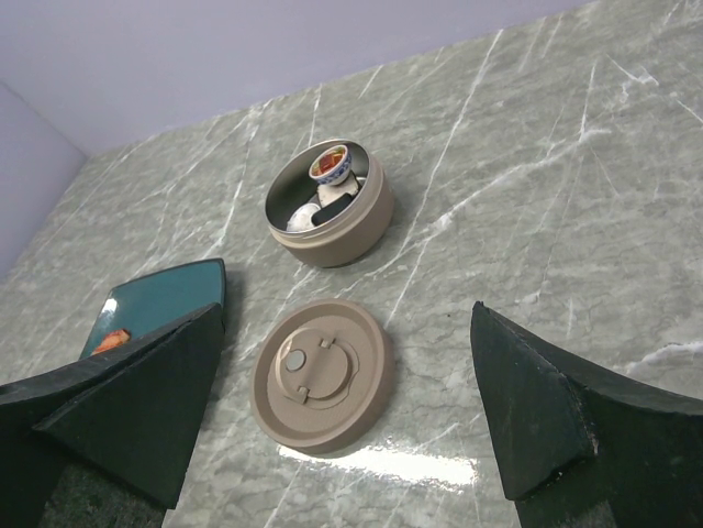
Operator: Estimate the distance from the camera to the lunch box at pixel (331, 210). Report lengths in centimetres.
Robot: Roughly 36.1 cm.
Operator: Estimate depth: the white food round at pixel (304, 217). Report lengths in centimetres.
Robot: Approximately 39.7 cm.
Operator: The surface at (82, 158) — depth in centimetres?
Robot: Around 86.2 cm.
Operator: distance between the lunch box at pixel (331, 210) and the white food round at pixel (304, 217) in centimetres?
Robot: Best guess: 4.5 cm.
